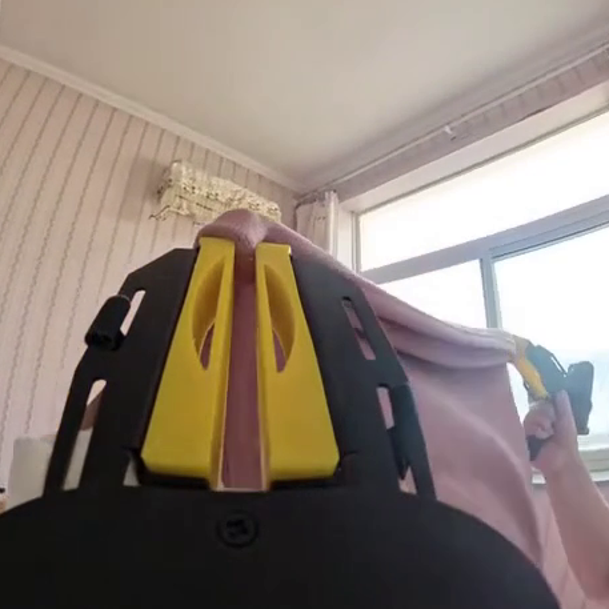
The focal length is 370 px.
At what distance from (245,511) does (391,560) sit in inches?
0.92

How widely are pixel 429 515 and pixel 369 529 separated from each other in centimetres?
1.1

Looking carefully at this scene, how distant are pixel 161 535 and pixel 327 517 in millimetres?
25

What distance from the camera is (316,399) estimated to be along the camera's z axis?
0.255 ft

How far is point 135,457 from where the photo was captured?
0.064 metres

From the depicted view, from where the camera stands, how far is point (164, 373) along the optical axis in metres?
0.076

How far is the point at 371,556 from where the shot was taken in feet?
0.168

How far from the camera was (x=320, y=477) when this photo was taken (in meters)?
0.068

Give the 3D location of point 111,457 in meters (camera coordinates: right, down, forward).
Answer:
(-0.034, 0.029, 0.061)

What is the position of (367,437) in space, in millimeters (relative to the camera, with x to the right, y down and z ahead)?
(12, 26, 72)

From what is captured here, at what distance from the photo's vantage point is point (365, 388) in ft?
0.265

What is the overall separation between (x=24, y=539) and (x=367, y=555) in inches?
2.05

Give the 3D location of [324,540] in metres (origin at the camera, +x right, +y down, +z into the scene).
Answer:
(0.004, 0.036, 0.053)

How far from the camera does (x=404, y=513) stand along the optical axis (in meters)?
0.057

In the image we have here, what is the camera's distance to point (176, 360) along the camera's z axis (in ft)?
0.259

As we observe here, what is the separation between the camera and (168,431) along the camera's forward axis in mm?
68
